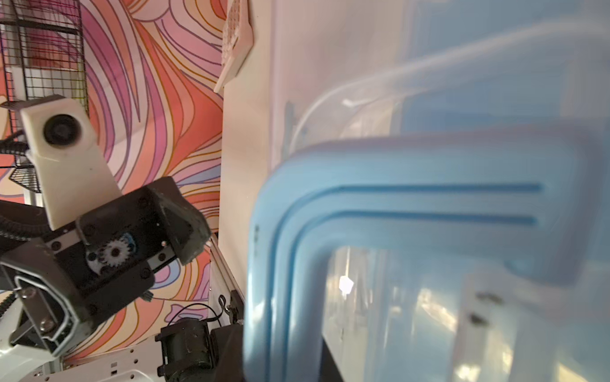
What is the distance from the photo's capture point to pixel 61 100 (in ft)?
0.580

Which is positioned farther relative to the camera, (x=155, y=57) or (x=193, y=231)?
(x=155, y=57)

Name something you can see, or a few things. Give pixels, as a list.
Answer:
- pale-blue handle (394,199)

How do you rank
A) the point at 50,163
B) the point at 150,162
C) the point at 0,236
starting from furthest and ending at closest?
the point at 150,162 → the point at 0,236 → the point at 50,163

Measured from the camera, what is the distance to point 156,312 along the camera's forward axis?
30.45 inches

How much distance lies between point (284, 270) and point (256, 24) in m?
0.481

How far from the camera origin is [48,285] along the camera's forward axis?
0.145m

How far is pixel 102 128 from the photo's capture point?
58.6cm

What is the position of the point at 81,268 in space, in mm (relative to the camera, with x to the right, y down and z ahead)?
(-159, 51, 199)

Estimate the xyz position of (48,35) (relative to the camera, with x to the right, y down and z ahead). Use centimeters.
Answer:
(-46.4, -26.2, 47.5)

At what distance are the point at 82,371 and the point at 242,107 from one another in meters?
0.448

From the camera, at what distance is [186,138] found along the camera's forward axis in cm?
68.2

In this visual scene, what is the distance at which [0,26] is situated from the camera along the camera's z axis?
433 mm

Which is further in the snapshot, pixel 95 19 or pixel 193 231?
pixel 95 19

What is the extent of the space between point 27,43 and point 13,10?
0.165ft

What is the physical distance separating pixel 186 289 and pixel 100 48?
57.9cm

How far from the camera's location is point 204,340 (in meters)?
0.477

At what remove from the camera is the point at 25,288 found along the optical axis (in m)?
0.161
